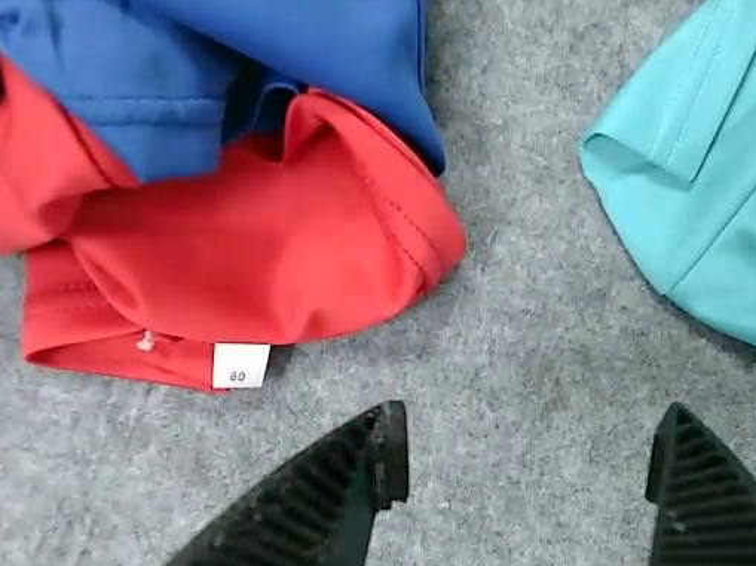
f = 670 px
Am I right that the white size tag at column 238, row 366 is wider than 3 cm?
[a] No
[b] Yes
a
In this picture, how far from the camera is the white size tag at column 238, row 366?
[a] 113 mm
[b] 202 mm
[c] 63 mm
b
